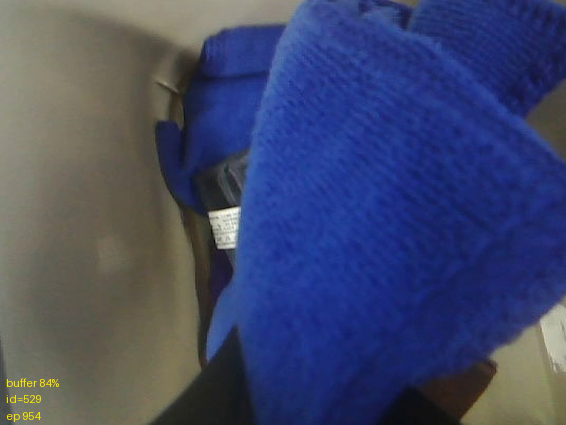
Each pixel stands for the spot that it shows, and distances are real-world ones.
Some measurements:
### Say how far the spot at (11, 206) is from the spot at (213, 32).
19.7 cm

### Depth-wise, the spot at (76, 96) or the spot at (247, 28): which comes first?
the spot at (76, 96)

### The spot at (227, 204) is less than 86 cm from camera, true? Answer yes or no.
yes

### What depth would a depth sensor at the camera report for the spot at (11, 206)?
23.0 cm

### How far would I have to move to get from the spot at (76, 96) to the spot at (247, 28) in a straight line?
13.0 cm

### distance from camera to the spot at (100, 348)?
27.3 cm

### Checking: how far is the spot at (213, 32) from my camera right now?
36.8 cm

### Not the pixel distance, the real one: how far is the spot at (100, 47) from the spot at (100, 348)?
17.5 cm

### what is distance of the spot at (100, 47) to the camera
31.8 cm

